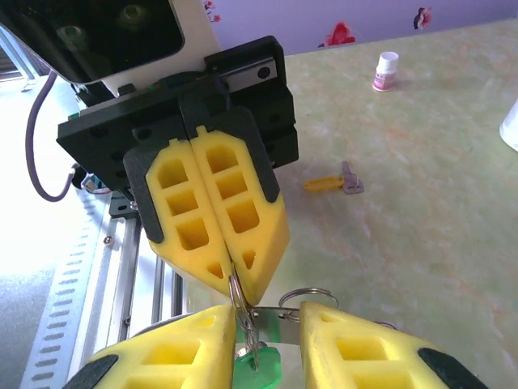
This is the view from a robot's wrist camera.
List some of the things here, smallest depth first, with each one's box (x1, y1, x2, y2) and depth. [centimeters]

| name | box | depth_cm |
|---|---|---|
| yellow key | [304, 176, 345, 191] | 37.3 |
| white bottle | [372, 52, 399, 92] | 46.7 |

